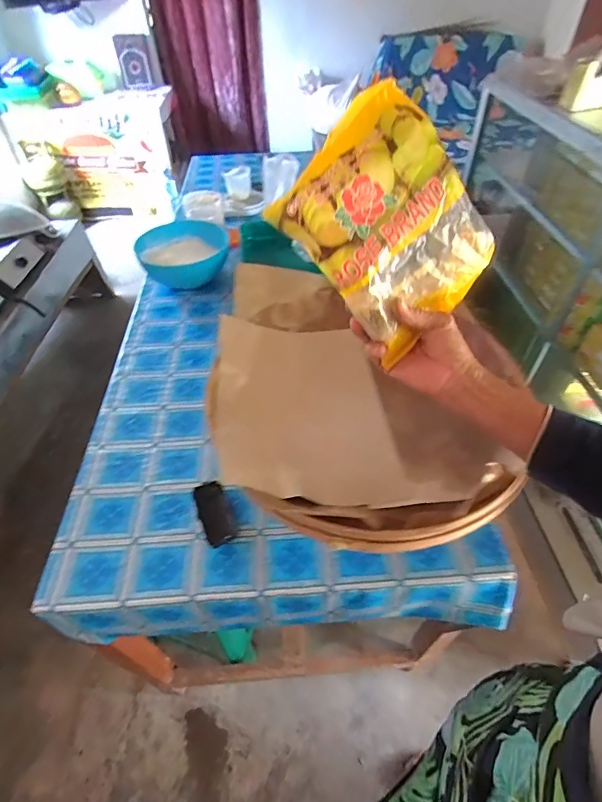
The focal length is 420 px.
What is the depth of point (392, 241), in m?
0.378
